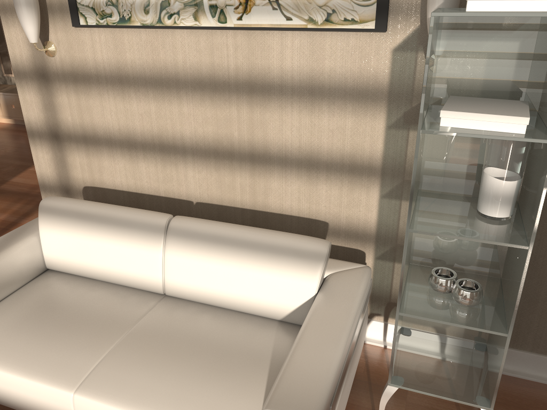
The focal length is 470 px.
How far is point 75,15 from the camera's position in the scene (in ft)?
7.58

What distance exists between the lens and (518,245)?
1391 millimetres

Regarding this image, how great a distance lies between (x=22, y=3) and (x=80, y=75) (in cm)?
40

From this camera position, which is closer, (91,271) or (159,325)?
(159,325)

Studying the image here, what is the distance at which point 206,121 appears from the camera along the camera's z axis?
7.58ft

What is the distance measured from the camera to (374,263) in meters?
2.29

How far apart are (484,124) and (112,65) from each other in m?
1.80

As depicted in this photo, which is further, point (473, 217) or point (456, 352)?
point (456, 352)

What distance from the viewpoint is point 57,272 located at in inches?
92.8

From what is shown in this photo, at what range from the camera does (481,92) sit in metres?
1.59

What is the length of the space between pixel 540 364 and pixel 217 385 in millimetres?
1528

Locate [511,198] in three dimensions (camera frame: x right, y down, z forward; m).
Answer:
(0.75, -0.02, 1.50)

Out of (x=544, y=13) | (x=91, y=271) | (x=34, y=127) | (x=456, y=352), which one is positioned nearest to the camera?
(x=544, y=13)

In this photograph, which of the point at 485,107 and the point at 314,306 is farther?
the point at 314,306

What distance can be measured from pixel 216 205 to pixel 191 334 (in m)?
0.78

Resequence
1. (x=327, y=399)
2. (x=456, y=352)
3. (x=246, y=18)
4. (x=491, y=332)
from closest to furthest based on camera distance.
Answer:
(x=327, y=399) < (x=491, y=332) < (x=456, y=352) < (x=246, y=18)

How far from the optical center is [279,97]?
213cm

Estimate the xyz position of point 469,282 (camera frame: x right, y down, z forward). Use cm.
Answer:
(70, 27, 168)

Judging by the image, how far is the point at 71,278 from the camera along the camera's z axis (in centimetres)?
229

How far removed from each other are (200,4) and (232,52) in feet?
0.80

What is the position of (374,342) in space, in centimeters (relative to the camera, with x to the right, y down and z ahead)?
(51, 70, 242)

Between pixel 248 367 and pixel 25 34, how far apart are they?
1.92 metres

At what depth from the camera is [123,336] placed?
1.90 meters
